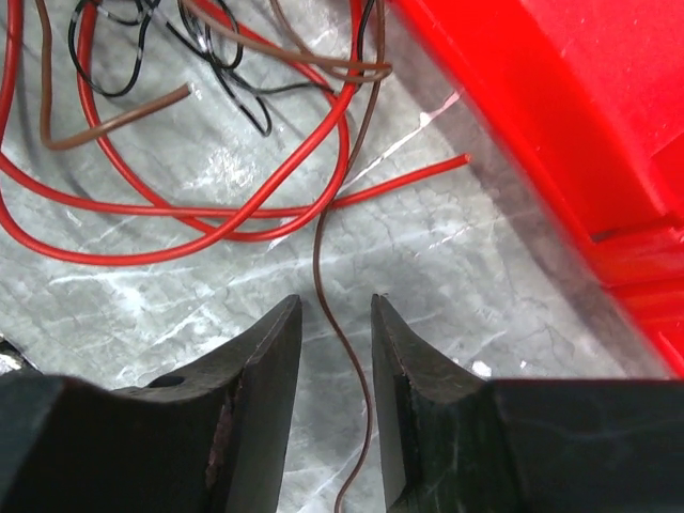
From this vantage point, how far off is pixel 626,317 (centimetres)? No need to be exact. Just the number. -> 12
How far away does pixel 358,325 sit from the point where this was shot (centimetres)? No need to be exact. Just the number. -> 15
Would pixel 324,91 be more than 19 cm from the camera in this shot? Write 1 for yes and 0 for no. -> 0
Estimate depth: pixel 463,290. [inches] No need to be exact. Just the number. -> 6
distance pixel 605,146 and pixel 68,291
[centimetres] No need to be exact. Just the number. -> 18
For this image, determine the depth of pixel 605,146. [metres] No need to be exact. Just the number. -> 0.10
